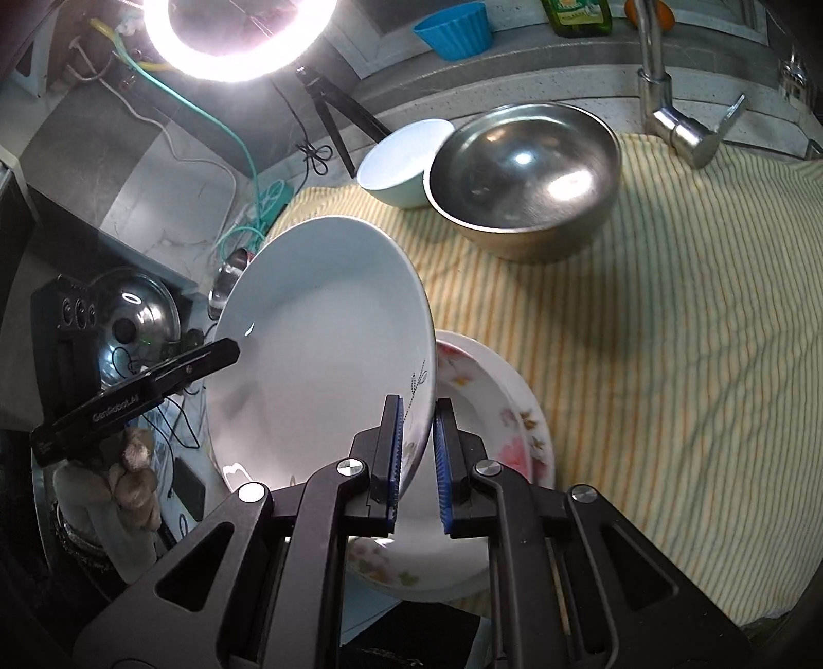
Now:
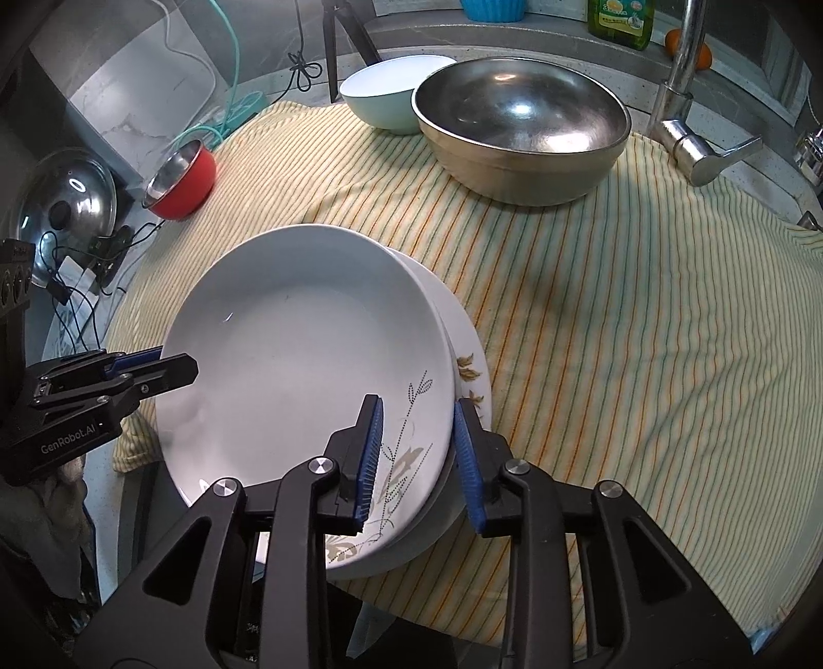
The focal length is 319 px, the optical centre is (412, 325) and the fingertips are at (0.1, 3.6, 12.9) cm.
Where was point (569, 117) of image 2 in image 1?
[566, 151]
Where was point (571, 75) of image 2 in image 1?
[556, 112]
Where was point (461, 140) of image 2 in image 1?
[479, 229]
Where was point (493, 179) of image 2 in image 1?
[517, 248]
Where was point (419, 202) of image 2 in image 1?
[461, 274]
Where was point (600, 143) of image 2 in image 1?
[601, 172]
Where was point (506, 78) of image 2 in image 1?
[499, 136]
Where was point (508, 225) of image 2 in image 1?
[541, 278]
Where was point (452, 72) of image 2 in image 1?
[453, 147]
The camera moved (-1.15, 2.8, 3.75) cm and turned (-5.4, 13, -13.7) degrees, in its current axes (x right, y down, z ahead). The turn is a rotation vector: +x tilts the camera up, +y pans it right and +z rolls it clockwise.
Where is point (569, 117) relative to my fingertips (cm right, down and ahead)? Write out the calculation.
Same point in image 1: (566, 151)
Lens distortion: too large to triangulate
Estimated depth ≈ 17.7 cm
Right of the camera ≈ 11.6 cm
Down from the camera ≈ -15.5 cm
Offset = (right, down, depth) − fingertips = (11.6, -15.5, 17.7) − (0.1, 3.6, 12.9) = (11.5, -19.1, 4.8) cm
Between the fingers? no
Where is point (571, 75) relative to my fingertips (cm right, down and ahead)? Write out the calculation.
Same point in image 1: (556, 112)
Lens distortion: too large to triangulate
Estimated depth ≈ 16.3 cm
Right of the camera ≈ 12.1 cm
Down from the camera ≈ -19.1 cm
Offset = (right, down, depth) − fingertips = (12.1, -19.1, 16.3) − (0.1, 3.6, 12.9) = (12.0, -22.7, 3.4) cm
Between the fingers? no
